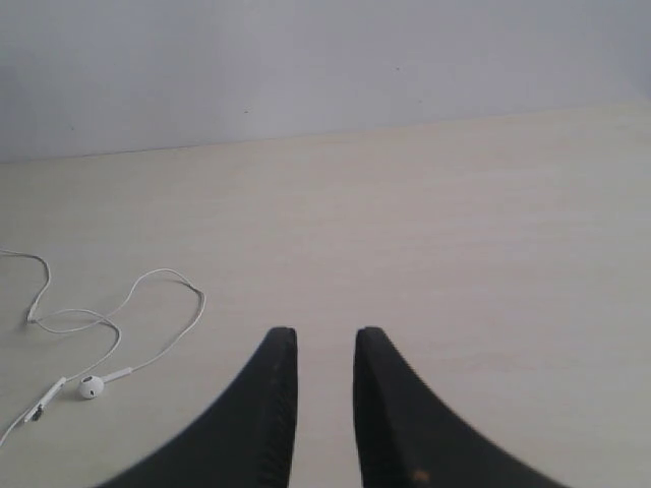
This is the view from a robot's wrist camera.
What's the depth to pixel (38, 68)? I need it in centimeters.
63.1 centimeters.
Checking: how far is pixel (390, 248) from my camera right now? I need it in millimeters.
462 millimeters.
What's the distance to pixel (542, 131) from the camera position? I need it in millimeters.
633 millimeters.
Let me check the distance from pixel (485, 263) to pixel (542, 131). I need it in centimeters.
28.6 centimeters.
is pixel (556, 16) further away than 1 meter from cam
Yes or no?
No.
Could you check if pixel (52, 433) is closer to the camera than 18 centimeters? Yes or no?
No.
